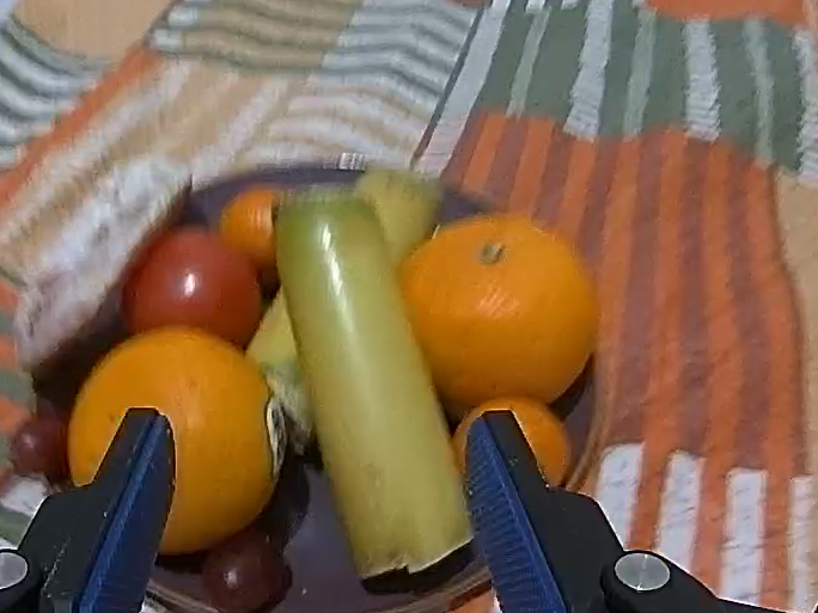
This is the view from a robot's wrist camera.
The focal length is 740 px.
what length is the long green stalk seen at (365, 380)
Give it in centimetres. 11 centimetres
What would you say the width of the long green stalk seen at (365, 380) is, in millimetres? 33 millimetres
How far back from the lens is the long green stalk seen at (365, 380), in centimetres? 19 centimetres
